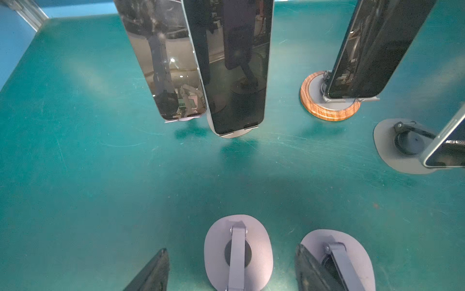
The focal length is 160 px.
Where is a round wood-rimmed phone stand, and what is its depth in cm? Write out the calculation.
Pixel: (330, 111)
Endpoints: (303, 81), (348, 118)
Apparent size = √((348 - 303)² + (118 - 81)²) = 58 px
Real size ≈ 8.7 cm
Depth = focal length · real size / apparent size = 160 · 8.7 / 58 = 24.0 cm
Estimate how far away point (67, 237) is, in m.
0.217
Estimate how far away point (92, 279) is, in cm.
19.8
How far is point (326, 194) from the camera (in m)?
0.214
